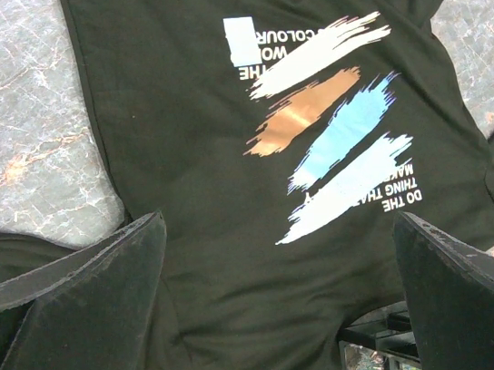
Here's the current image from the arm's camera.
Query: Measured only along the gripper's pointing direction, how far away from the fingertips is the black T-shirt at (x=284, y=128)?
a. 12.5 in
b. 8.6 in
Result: b.
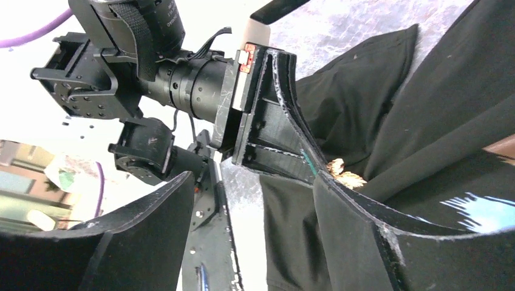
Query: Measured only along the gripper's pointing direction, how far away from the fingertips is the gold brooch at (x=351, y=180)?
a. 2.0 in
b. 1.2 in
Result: b.
